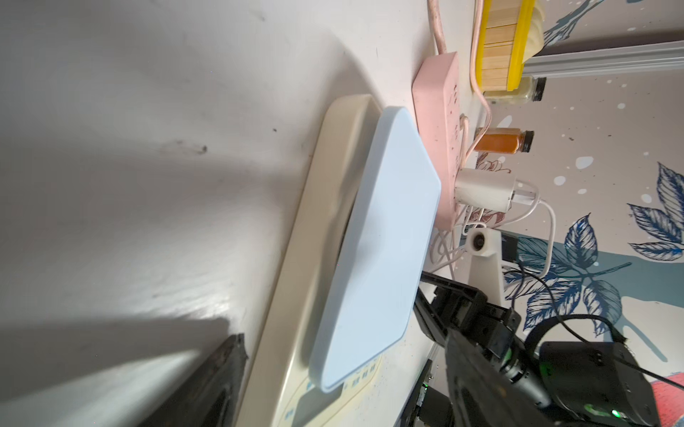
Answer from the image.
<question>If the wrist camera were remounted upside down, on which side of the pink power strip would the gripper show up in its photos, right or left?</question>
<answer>right</answer>
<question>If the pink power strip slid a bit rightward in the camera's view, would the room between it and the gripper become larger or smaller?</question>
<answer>larger</answer>
